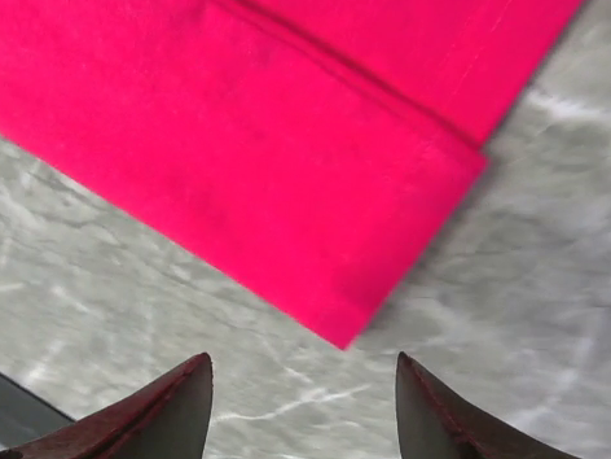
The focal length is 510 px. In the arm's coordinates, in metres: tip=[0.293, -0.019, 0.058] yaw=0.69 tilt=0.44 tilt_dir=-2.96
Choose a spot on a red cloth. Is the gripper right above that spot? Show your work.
Red cloth: at (297, 139)
Going straight down, the gripper lands at: (354, 284)
Error right in the image ≈ -0.022 m
Error up in the image ≈ 0.049 m
Image right, in the arm's axes = (cos(yaw), sin(yaw)) = (cos(0.69), sin(0.69)) = (0.771, 0.637)
Image up, in the arm's axes = (-sin(yaw), cos(yaw)) = (-0.637, 0.771)
Move = error right × image right + error up × image up = -0.022 × (0.771, 0.637) + 0.049 × (-0.637, 0.771) = (-0.048, 0.024) m
Target = tip + move = (0.293, -0.019) + (-0.048, 0.024) = (0.245, 0.005) m
Distance to move = √((-0.048)² + 0.024²) = 0.054 m
Lined up (within 0.02 m)? 0.054 ≥ 0.02, so no
